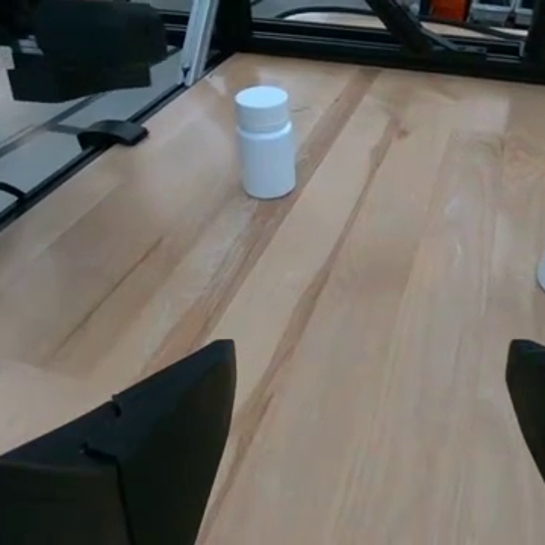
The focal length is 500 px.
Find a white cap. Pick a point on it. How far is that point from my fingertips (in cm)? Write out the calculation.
Where the fingertips would meet: pixel (370, 359), depth ≈ 10.9 cm
White cap: pixel (261, 100), depth ≈ 32.3 cm
Ahead = object depth - fingertip depth = 32.3 - 10.9 = 21.4 cm
Right of the fingertips ≈ -5.1 cm
Down from the fingertips ≈ -13.3 cm
Distance = √(ahead² + right² + down²) = √(21.4² + (-5.1)² + (-13.3)²) = 25.7 cm
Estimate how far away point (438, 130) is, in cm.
44.3
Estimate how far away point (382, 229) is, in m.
0.34
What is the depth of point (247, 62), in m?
0.58
